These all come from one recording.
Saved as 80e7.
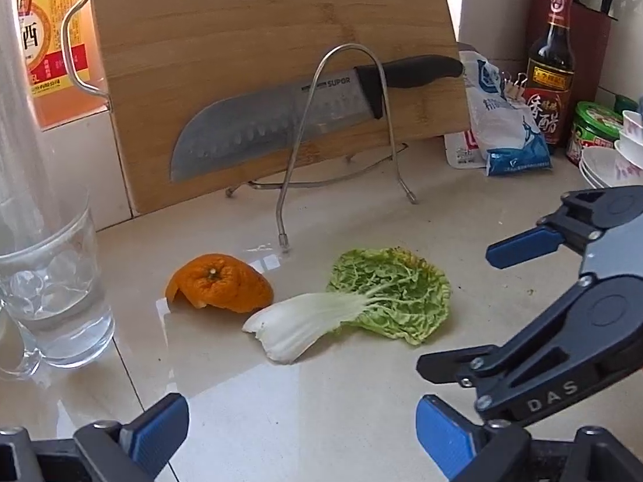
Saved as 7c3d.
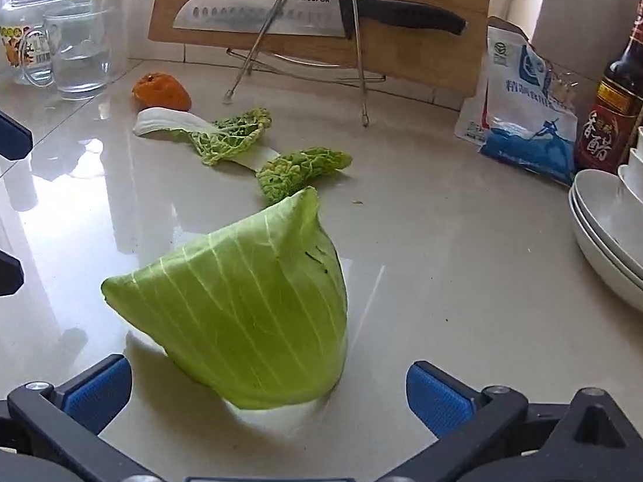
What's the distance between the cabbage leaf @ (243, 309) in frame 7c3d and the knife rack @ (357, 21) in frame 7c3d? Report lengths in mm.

approx. 346 mm

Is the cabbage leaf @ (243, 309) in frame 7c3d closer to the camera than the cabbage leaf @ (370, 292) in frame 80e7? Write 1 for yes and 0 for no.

1

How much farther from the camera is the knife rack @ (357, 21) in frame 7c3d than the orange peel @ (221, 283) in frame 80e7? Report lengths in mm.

103 mm

